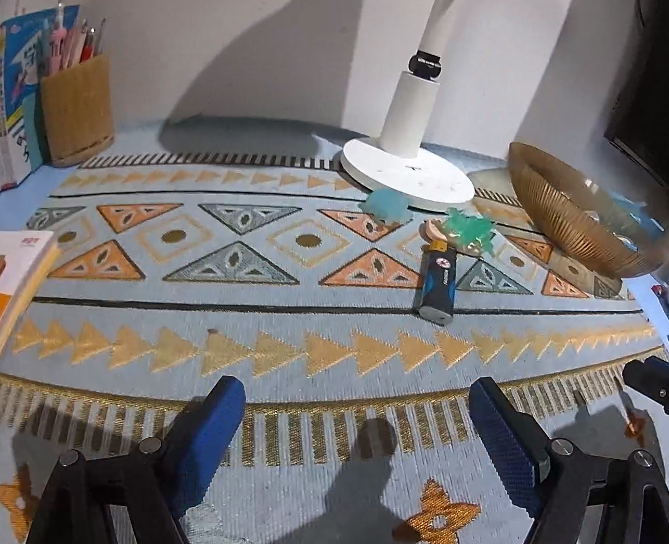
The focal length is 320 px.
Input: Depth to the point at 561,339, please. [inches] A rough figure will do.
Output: The point at 561,339 sits about 8in away.
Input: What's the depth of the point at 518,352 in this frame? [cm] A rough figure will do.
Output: Looks like 19cm.
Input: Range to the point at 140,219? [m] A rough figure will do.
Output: I'd say 0.22m.
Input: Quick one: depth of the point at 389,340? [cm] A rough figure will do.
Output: Somewhere near 18cm.
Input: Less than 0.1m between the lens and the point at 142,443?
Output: yes
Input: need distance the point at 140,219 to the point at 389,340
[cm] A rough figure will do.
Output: Around 20cm.
